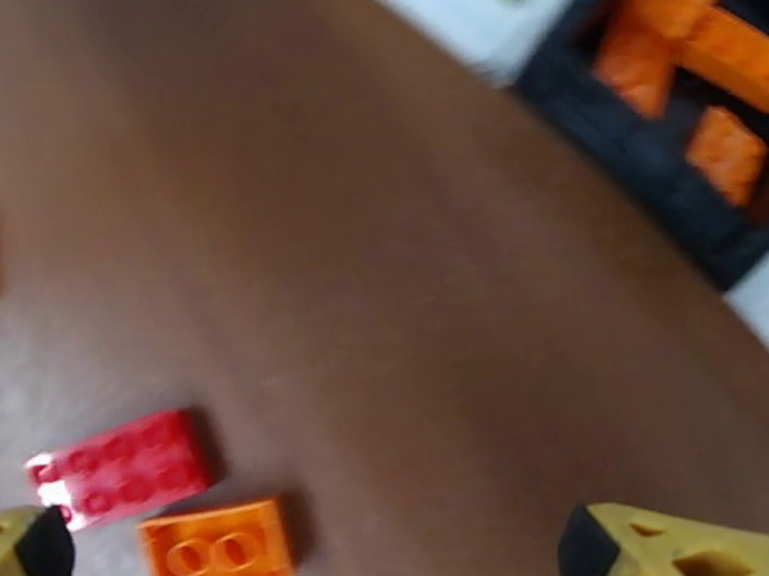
Prompt: Were the wrist camera rolled upside down about its lens axis, would the orange lego near (218, 552) show up to the left or right of the orange brick near (726, 51)?
Response: right

Prompt: If this photo were flipped upside down, would the orange lego near (218, 552) appear below the orange brick near (726, 51)?
Response: no

Prompt: Suppose the image is cut down the middle and the two halves trade places. Would the red lego near (137, 468) then sit in the left-hand half?
Response: no

Prompt: If you tore the picture into two strips with a vertical tear separating the orange lego near (218, 552) from the orange brick near (726, 51), which strip would the orange brick near (726, 51) be on, the left or right strip?
Response: right

